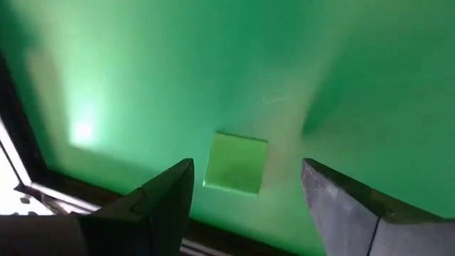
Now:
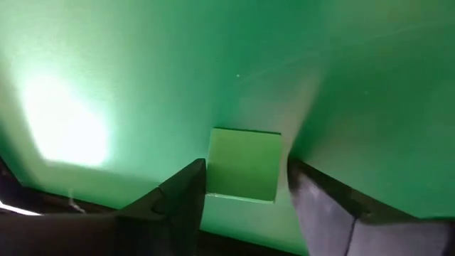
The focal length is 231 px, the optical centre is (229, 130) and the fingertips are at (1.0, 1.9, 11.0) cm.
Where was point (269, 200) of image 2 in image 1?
[253, 192]
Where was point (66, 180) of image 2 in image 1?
[86, 165]
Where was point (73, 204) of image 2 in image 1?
[86, 188]
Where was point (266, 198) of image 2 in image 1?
[251, 191]
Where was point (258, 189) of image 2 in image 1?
[245, 183]
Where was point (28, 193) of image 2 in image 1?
[51, 174]
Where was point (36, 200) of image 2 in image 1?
[57, 180]
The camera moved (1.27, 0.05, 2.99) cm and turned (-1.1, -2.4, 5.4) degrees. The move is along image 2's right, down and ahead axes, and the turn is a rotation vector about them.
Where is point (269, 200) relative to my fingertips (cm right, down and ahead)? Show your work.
In image 1: (253, 192)
Lens distortion: small
Without the rotation = (253, 192) rotated by (1.1, 2.4, -5.4) degrees = (268, 185)
Parallax in y = 185 - 200 = -15 px
Pixels from centre = 185 - 130 = 55 px
Depth = (focal length × move down - pixels from centre × move ahead) / parallax = (231 × 0.05 - 55 × 2.99) / (-15) = (11.55 - 164.45) / (-15) = -152.9 / (-15) = 10.2 cm
Right of the camera = (x - centre x) × depth / focal length = (269 - 229) × 10.2 / 231 = 1.8 cm
Down from the camera = (y - centre y) × depth / focal length = (200 - 130) × 10.2 / 231 = 3.1 cm
From the fingertips = (right, down, depth) - fingertips = (1.8, 3.1, 10.2) - (1.0, 1.9, 11.0) = (0.8, 1.2, -0.8) cm
Would closing now pinch that exact spot? yes
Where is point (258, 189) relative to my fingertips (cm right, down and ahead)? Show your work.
In image 1: (245, 183)
Lens distortion: small
Without the rotation = (245, 183) rotated by (1.1, 2.4, -5.4) degrees = (259, 176)
Parallax in y = 176 - 189 = -13 px
Pixels from centre = 176 - 130 = 46 px
Depth = (focal length × move down - pixels from centre × move ahead) / parallax = (231 × 0.05 - 46 × 2.99) / (-13) = (11.55 - 137.54) / (-13) = -125.99 / (-13) = 9.7 cm
Right of the camera = (x - centre x) × depth / focal length = (258 - 229) × 9.7 / 231 = 1.2 cm
Down from the camera = (y - centre y) × depth / focal length = (189 - 130) × 9.7 / 231 = 2.5 cm
From the fingertips = (right, down, depth) - fingertips = (1.2, 2.5, 9.7) - (1.0, 1.9, 11.0) = (0.2, 0.6, -1.3) cm
Would closing now pinch that exact spot? yes
